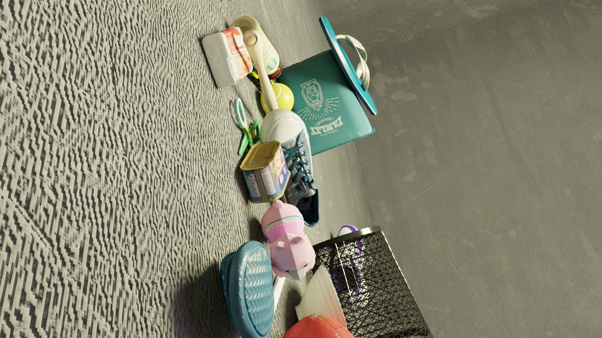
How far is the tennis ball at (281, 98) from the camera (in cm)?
83.8
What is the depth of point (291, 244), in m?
0.582
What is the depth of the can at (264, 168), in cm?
66.3
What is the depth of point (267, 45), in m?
0.779
